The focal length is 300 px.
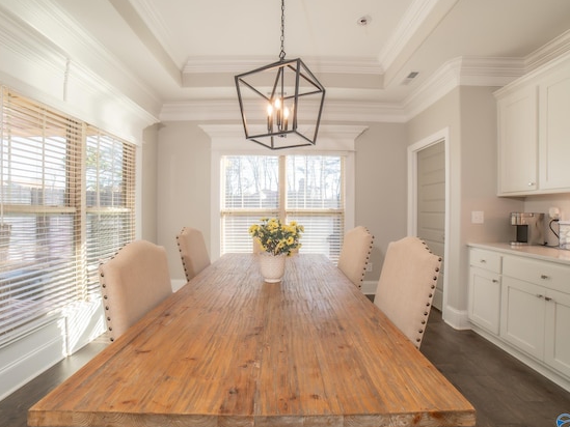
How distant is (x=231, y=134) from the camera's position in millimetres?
4061

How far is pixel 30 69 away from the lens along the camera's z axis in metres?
2.08

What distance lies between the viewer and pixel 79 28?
2.34 meters

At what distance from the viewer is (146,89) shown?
348 centimetres

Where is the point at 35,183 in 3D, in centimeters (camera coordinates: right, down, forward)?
(-178, -21, 218)

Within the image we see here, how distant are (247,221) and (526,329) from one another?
10.3 ft

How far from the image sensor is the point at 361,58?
3.36m

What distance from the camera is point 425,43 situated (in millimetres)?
2608

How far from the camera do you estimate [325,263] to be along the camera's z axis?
2.40m

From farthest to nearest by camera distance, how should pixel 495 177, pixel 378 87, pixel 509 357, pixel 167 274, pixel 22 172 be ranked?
pixel 378 87, pixel 495 177, pixel 509 357, pixel 22 172, pixel 167 274

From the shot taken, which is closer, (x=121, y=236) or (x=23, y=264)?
(x=23, y=264)

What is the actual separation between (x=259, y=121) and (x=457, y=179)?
2.52 m

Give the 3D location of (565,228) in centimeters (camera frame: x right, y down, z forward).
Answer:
(230, 12, 246)

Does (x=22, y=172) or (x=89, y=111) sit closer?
(x=22, y=172)

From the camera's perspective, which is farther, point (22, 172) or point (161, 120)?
point (161, 120)

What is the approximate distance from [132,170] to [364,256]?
2.87m

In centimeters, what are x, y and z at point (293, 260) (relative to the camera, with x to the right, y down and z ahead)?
(7, 40, 257)

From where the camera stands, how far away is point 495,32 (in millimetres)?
2457

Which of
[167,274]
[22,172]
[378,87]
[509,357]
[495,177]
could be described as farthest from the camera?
[378,87]

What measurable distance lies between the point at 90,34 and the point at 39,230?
1593 millimetres

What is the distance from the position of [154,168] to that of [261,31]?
86.5 inches

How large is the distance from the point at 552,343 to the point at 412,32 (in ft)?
8.84

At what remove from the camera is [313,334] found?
106 cm
